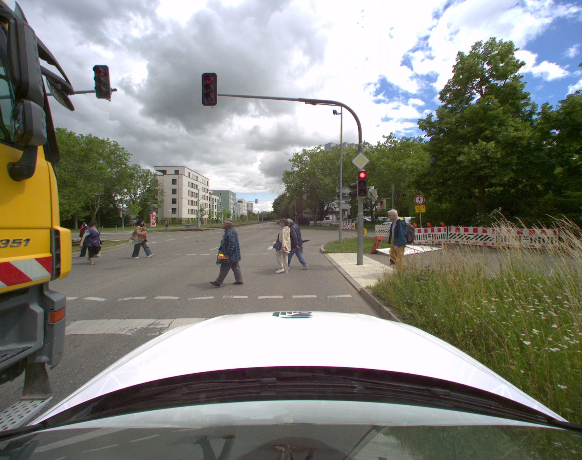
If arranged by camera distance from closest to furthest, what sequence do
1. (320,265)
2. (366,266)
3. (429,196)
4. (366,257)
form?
(366,266) → (320,265) → (366,257) → (429,196)

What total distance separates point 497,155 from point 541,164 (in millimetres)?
2429

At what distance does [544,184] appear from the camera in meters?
12.5

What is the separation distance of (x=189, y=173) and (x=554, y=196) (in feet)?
264

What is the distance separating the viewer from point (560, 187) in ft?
40.2

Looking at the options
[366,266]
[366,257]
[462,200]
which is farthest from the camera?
[462,200]

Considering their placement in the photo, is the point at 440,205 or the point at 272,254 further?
the point at 440,205

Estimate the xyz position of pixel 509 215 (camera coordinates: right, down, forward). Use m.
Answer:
(14.03, -0.97, 15.60)

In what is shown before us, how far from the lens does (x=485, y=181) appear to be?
1525cm

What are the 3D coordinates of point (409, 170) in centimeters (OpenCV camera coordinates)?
(941, -469, 1899)

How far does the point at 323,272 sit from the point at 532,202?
13011 millimetres

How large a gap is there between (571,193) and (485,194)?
5.11m

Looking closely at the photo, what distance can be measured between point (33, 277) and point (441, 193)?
22.7m

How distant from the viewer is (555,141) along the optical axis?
37.0ft

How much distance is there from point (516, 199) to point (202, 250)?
1941cm

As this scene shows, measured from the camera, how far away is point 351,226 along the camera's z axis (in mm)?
41181

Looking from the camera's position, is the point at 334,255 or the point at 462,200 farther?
the point at 462,200

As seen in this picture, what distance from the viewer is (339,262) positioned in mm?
8606

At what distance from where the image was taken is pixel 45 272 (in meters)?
1.60

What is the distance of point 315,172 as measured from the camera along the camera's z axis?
143 feet

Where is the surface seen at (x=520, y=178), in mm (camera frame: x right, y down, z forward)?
(13608, -3017, 14268)

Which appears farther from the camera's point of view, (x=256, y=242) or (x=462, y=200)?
(x=462, y=200)

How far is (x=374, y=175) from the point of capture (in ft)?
113
